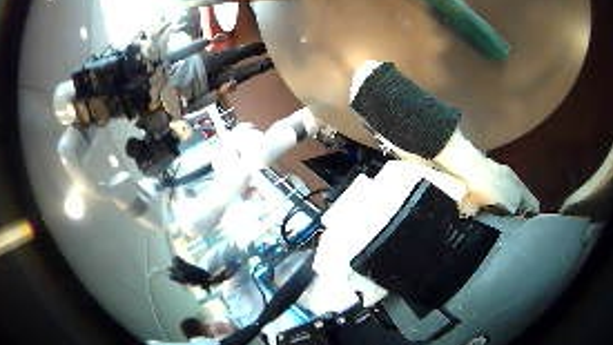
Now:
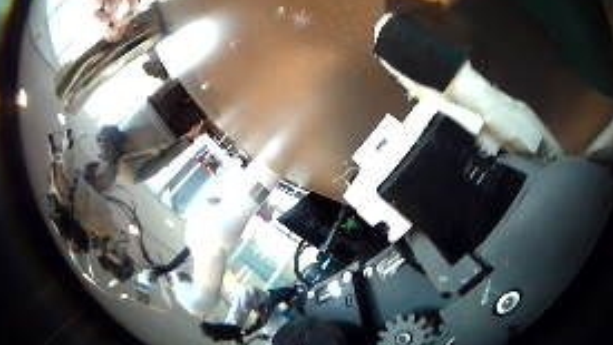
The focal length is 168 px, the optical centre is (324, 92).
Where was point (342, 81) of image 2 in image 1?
[415, 49]
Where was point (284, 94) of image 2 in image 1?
[383, 51]
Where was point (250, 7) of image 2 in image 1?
[389, 12]
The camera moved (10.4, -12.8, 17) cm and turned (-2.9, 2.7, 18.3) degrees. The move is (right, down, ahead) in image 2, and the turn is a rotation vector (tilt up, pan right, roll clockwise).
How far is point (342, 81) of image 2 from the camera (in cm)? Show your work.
Match in image 1: (415, 49)
Lens distortion: too large to triangulate
Estimated depth ~ 10.5 cm
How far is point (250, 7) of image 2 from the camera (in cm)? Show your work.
Match in image 1: (389, 12)
Lens distortion: too large to triangulate
Estimated depth ~ 10.5 cm
